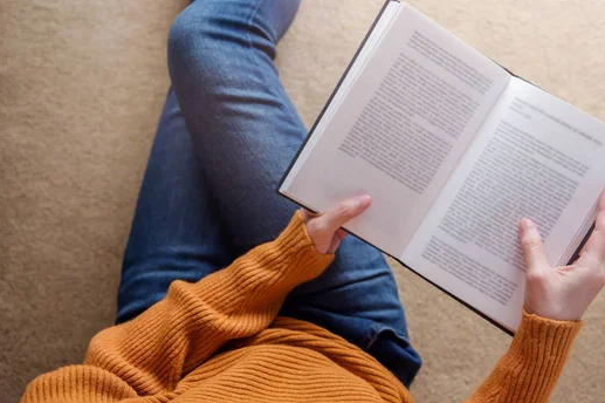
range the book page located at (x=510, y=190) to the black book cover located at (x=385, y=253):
14.7cm.
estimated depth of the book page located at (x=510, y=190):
77.8cm.
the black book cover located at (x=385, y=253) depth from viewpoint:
79.4cm.
